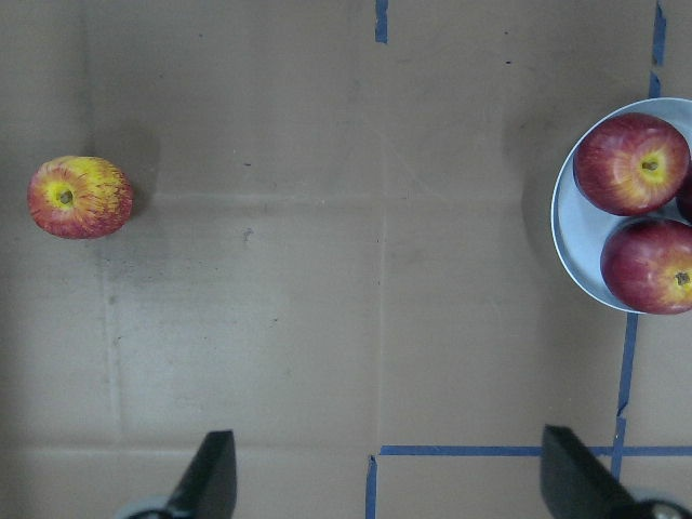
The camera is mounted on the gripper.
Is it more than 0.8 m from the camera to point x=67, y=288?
no
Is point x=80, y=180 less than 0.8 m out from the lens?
yes
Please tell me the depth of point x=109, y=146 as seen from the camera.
0.429 m
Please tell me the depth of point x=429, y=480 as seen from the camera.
0.479 m
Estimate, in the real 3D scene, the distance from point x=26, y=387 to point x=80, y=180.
0.221 m
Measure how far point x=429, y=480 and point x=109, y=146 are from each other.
0.422 m
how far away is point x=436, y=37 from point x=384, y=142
0.095 m
